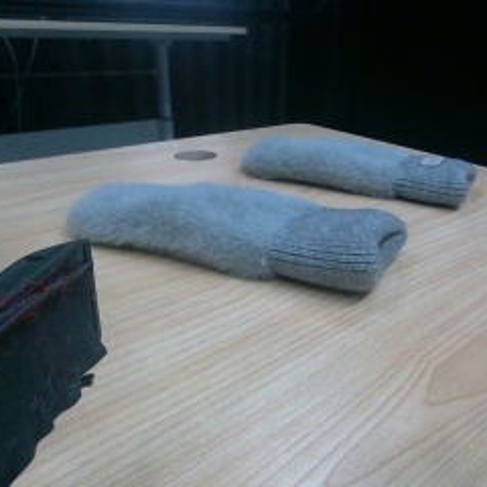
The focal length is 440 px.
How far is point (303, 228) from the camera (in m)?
0.261
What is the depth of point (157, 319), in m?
0.225
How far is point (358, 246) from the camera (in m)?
0.237
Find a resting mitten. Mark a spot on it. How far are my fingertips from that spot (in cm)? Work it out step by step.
Where the fingertips would meet: pixel (307, 273), depth ≈ 11.4 cm
Resting mitten: pixel (256, 234), depth ≈ 26.8 cm
Forward = object depth - fingertip depth = 26.8 - 11.4 = 15.4 cm
Right of the fingertips ≈ -1.8 cm
Down from the fingertips ≈ -1.3 cm
Total distance = sqrt(forward^2 + right^2 + down^2) = sqrt(15.4^2 + (-1.8)^2 + (-1.3)^2) = 15.6 cm
